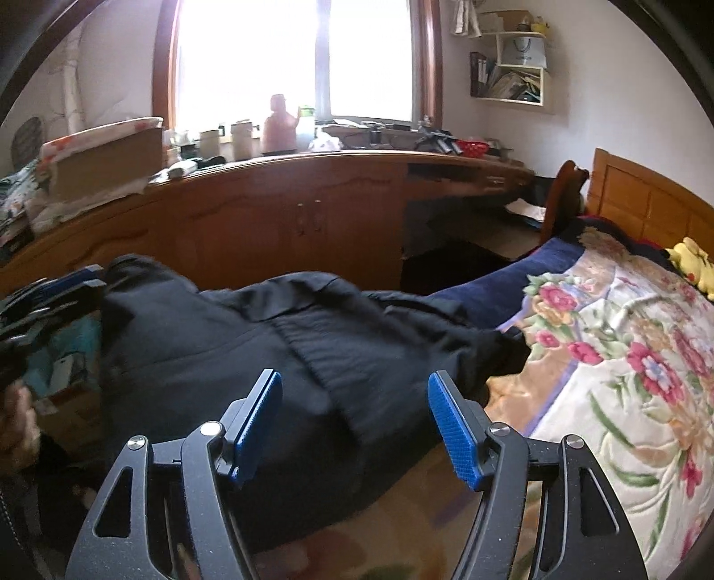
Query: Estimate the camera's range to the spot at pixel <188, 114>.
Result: 80.6 centimetres
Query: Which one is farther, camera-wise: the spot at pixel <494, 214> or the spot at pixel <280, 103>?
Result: the spot at pixel <494, 214>
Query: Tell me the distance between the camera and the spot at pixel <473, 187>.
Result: 117.5 centimetres
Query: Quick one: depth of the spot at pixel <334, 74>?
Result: 103.9 centimetres
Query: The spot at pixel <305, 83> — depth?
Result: 98.7 centimetres
